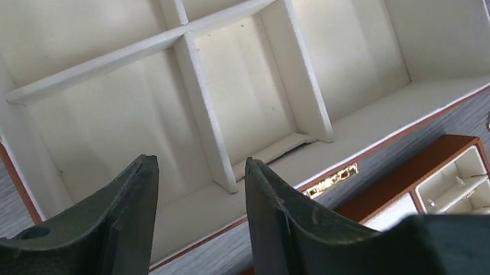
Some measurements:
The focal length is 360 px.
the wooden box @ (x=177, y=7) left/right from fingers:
left by 1.0 cm
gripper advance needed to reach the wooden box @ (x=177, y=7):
6.2 cm
